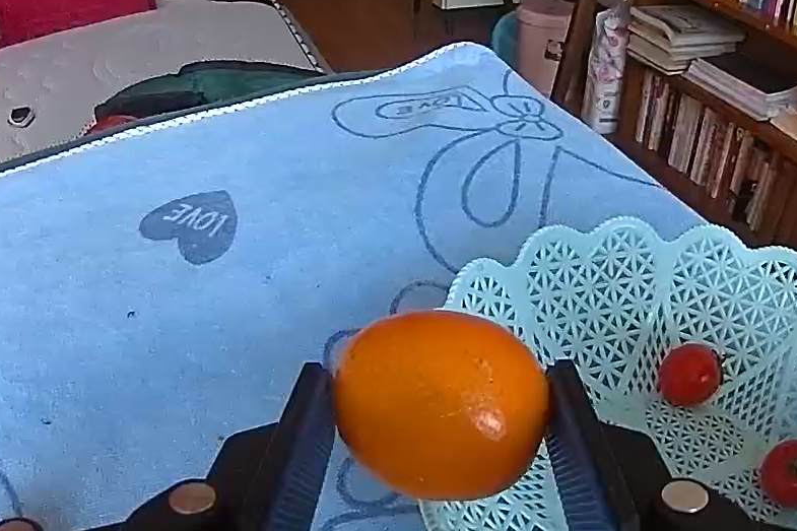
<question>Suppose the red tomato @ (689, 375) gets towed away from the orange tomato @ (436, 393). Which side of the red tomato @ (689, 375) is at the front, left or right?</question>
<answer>Right.</answer>
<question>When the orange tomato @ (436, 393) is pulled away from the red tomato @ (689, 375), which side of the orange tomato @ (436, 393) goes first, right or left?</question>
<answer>Left.</answer>
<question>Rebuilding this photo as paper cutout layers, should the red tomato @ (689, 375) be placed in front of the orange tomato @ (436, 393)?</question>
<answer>No.</answer>
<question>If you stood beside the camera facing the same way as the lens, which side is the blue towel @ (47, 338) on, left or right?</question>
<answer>Left.</answer>
